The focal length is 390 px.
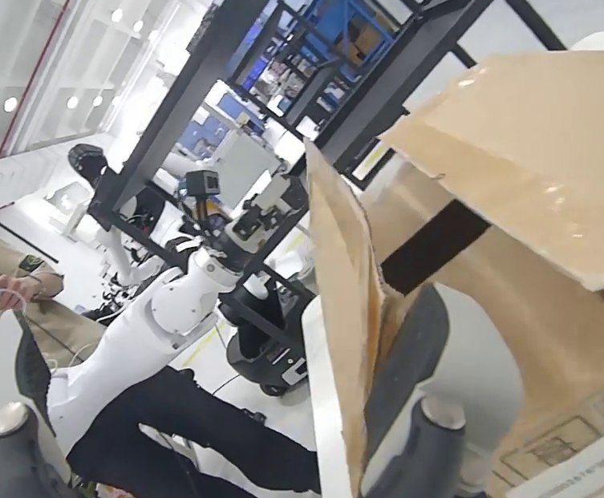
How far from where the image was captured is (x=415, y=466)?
67 millimetres

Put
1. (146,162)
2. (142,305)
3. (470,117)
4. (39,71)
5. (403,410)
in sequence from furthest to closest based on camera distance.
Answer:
(39,71) → (146,162) → (142,305) → (470,117) → (403,410)

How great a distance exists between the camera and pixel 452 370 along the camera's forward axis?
0.263 feet

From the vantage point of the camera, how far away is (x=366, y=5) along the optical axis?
341.8 centimetres

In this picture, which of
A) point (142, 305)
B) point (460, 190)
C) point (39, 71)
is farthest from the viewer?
point (39, 71)

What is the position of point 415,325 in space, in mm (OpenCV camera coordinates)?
(26, 19, 96)

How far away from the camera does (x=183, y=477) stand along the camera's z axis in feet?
2.944

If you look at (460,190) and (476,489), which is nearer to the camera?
(476,489)

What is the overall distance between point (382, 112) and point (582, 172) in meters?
0.602

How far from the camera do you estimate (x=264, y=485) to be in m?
1.041

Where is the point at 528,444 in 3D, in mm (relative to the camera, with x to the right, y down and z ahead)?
(85, 75, 155)

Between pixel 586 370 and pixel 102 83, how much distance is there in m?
6.470

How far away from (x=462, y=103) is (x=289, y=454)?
1030 millimetres

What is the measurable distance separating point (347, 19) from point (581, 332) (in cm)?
370.5

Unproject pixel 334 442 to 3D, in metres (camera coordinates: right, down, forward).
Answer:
(0.036, 0.228, 0.450)

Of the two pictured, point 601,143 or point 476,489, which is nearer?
point 476,489

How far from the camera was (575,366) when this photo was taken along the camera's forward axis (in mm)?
149

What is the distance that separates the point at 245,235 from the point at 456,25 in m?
0.563

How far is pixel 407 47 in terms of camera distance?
932 mm

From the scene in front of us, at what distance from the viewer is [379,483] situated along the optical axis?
66 millimetres

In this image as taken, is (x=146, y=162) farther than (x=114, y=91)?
No

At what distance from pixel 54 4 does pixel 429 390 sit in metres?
6.276

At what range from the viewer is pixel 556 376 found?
0.495ft
